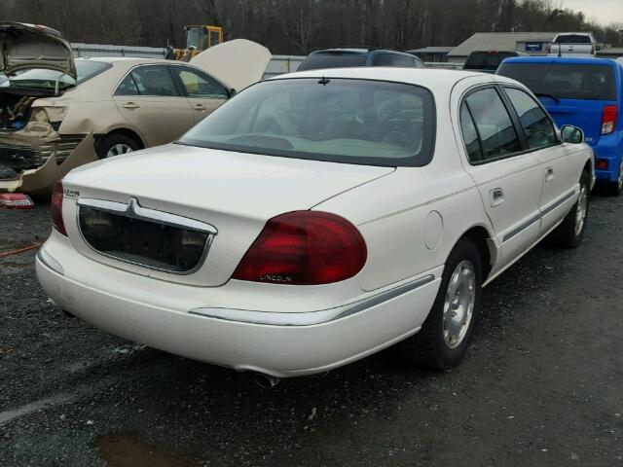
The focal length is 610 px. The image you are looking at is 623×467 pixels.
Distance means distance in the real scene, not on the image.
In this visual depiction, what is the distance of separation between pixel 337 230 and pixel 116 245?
1002mm

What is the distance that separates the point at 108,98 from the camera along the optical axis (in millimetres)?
6824

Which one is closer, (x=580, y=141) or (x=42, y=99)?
(x=580, y=141)

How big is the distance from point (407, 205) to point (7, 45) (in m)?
5.78

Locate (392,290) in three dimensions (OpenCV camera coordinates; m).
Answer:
(0.34, 0.24, 2.60)

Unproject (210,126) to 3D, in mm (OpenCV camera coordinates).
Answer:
(-601, -636, 3654)

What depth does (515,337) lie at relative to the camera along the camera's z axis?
3754mm

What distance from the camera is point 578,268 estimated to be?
5.12m

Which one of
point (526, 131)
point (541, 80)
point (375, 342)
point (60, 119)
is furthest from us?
point (541, 80)

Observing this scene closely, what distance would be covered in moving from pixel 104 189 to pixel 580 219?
14.7 ft

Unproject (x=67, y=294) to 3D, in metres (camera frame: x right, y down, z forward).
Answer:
(-1.11, 0.28, 2.79)

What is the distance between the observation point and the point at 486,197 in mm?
3307

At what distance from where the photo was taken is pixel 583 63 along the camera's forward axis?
7414mm

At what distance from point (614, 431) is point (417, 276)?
1.14 metres

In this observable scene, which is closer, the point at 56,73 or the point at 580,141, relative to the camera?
the point at 580,141

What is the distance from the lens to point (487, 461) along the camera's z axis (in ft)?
8.34

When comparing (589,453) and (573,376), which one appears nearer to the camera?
(589,453)

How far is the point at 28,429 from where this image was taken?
2691 mm

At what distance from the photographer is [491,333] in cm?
381

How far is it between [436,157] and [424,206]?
1.20ft

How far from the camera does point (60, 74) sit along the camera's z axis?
671cm

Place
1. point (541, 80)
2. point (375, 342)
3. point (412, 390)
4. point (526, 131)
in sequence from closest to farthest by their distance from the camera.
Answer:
point (375, 342), point (412, 390), point (526, 131), point (541, 80)

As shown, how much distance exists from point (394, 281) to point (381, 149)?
768mm
